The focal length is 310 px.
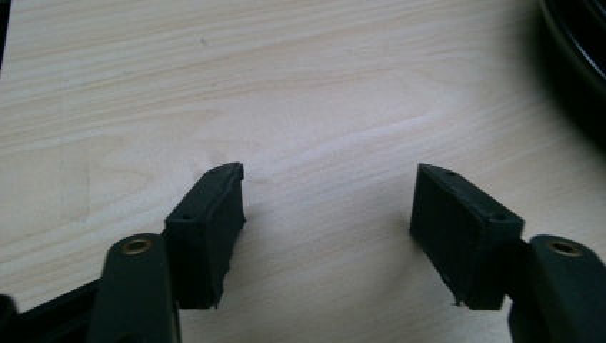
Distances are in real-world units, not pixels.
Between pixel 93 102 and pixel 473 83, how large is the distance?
16.8cm

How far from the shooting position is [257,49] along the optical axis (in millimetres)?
148

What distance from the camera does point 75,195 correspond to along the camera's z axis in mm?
111

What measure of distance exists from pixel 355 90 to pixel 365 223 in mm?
60

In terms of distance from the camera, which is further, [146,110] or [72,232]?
[146,110]

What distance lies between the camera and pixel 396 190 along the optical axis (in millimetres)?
113

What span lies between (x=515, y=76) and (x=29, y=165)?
209mm

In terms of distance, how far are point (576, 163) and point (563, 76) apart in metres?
0.050

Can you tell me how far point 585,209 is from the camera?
0.111 m

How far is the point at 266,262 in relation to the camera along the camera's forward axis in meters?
0.102

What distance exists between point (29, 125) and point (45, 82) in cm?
2.4

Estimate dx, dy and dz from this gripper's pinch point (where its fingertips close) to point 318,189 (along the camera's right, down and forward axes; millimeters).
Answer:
(-5, 0, 2)

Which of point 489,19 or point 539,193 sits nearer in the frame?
point 539,193

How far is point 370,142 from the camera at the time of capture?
0.404 ft

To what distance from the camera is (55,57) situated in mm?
144

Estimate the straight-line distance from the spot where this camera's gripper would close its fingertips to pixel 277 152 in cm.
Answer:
2.6

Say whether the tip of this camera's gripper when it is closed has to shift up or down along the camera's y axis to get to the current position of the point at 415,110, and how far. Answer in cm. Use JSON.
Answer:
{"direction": "up", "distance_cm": 3.2}

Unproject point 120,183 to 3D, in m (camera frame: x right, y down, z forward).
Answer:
(-0.067, 0.005, 0.114)

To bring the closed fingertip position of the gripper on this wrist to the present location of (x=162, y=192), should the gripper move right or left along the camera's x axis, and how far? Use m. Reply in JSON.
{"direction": "left", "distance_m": 0.061}

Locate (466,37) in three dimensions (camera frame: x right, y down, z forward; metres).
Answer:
(0.083, -0.067, 0.154)

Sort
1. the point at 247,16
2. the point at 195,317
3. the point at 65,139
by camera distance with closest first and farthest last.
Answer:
the point at 195,317, the point at 65,139, the point at 247,16

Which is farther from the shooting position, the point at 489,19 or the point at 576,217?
the point at 489,19

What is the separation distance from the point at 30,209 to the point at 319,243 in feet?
0.337

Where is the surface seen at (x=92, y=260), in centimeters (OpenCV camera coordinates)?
(-6.9, 3.0, 10.1)

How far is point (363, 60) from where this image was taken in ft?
0.475

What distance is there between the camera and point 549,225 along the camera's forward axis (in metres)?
0.108

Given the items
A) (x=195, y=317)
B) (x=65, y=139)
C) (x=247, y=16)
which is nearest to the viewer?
(x=195, y=317)
